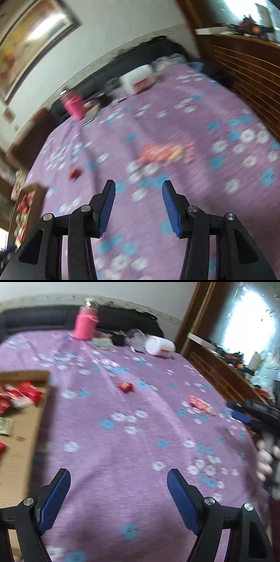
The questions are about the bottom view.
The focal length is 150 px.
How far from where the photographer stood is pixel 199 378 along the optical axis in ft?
1.956

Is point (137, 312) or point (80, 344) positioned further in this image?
point (137, 312)

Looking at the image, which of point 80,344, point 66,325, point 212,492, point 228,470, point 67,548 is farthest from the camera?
point 66,325

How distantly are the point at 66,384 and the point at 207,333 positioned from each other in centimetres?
160.4

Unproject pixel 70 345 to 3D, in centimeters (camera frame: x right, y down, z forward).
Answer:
(-24.1, -28.4, 44.9)

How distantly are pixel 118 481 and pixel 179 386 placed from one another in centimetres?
37.1

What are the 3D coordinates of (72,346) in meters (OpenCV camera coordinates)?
(-0.230, -0.273, 0.444)

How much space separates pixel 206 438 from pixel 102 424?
0.235 meters

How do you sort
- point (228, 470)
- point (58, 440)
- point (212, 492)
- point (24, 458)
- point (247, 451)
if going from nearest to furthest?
point (24, 458), point (58, 440), point (212, 492), point (228, 470), point (247, 451)

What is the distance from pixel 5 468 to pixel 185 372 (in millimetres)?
644

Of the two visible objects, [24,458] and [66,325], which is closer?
[24,458]

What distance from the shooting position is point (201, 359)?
1245 mm

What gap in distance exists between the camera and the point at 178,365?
24.63 inches

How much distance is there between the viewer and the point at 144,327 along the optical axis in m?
1.400

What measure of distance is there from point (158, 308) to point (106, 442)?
1.900m

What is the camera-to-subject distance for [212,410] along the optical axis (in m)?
0.424

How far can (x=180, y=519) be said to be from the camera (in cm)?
17.4

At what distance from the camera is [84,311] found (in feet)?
1.438

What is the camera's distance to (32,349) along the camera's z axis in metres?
0.355

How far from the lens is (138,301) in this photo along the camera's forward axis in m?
1.325

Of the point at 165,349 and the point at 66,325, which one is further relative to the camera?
the point at 66,325

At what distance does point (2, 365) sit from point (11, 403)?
0.210 metres

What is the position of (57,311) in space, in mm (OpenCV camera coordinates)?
(-724, -1084, 978)
